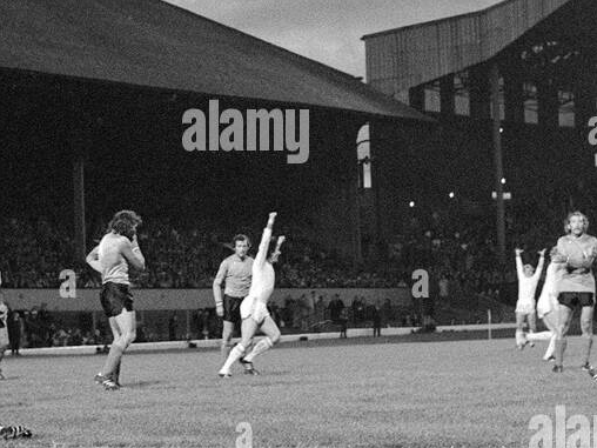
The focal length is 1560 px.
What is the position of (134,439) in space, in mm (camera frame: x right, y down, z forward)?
(-1242, 1628, 11796)

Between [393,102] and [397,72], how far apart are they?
84.7 inches

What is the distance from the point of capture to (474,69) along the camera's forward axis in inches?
2508

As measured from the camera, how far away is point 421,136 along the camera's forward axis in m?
66.7

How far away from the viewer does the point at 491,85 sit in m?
64.6

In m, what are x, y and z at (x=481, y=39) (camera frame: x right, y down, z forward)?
(7.02, -7.09, 59.96)

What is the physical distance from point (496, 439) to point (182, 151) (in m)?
47.7

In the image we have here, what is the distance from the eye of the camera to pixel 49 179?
179ft

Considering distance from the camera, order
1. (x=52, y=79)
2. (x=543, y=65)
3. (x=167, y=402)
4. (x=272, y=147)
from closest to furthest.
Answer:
(x=167, y=402), (x=52, y=79), (x=272, y=147), (x=543, y=65)

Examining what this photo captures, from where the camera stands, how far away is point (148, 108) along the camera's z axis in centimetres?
5664

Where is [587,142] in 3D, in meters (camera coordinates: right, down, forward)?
(13.88, -3.91, 75.44)

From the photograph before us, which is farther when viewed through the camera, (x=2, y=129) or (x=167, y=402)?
(x=2, y=129)

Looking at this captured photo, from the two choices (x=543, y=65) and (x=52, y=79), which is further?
(x=543, y=65)

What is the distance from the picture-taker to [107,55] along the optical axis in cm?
5188

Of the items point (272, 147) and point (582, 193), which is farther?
point (582, 193)

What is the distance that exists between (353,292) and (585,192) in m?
19.7

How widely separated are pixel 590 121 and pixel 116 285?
5842cm

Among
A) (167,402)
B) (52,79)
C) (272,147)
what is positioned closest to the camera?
(167,402)

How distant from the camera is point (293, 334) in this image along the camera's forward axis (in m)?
49.6

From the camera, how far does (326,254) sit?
5918cm

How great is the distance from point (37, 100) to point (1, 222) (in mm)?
4519

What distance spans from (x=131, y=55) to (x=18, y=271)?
946cm

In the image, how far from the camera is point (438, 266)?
62536mm
